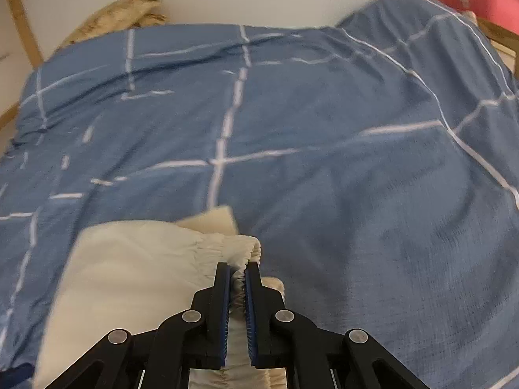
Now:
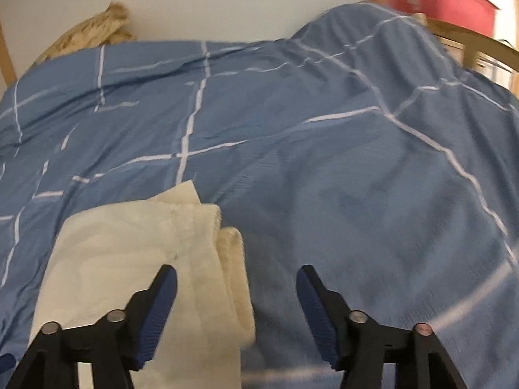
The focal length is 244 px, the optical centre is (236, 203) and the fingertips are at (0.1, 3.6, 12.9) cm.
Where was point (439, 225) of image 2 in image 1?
[499, 289]
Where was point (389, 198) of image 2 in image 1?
[454, 248]
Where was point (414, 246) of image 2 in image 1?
[470, 313]
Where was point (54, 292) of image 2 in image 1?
[68, 312]
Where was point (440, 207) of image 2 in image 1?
[501, 265]
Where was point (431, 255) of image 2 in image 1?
[485, 326]
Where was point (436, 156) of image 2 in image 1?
[503, 196]
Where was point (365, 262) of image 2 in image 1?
[418, 332]
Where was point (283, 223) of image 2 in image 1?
[336, 272]
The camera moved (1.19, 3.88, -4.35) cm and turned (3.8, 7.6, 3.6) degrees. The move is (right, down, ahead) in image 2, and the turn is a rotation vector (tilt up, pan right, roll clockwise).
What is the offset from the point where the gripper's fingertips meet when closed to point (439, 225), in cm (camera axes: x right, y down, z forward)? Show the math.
In image 1: (499, 289)
Lens distortion: too large to triangulate
Depth ≈ 15.1 cm
Right of the camera ≈ 17.1 cm
Down from the camera ≈ 1.9 cm
From the fingertips = (right, down, depth) − fingertips = (17.1, 1.9, 15.1) − (0.1, 3.6, 12.9) = (17.0, -1.7, 2.2) cm
If I closed now, would that point be between the fingertips? no
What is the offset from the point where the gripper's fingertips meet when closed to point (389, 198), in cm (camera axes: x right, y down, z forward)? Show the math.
In image 1: (454, 248)
Lens distortion: too large to triangulate
Depth ≈ 19.4 cm
Right of the camera ≈ 14.3 cm
Down from the camera ≈ -0.4 cm
From the fingertips = (right, down, depth) − fingertips = (14.3, -0.4, 19.4) − (0.1, 3.6, 12.9) = (14.2, -4.0, 6.5) cm
If I closed now, would that point be between the fingertips? no
